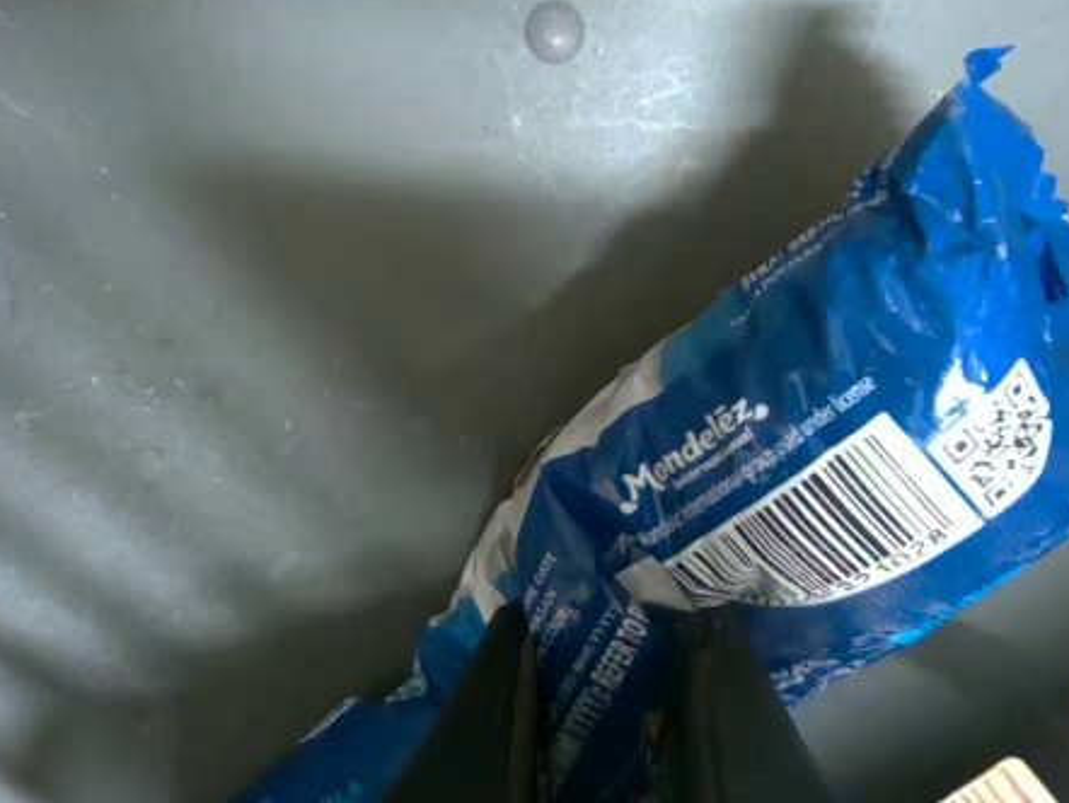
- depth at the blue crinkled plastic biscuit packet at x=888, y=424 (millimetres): 74
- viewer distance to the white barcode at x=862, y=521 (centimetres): 8
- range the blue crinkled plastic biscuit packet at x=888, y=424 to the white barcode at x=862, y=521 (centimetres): 1
